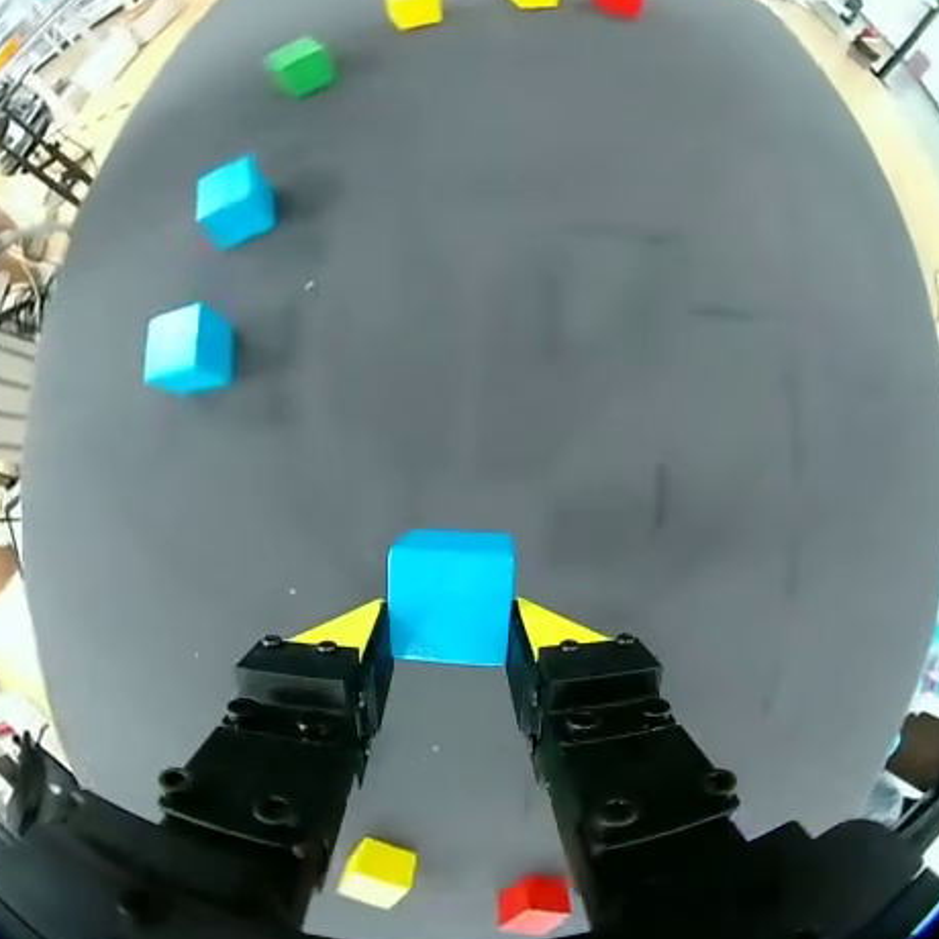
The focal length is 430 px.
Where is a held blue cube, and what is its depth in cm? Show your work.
Pixel: (454, 592)
Endpoints: (385, 595), (512, 600)
Size in the image = sqrt((512 - 385)**2 + (600 - 595)**2) = 127 px
Real size ~ 2.9 cm
Depth = focal length * real size / size in the image = 430 * 2.9 / 127 = 9.8 cm
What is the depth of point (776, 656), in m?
0.16
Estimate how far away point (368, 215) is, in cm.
17.9
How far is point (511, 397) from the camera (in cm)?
17.1
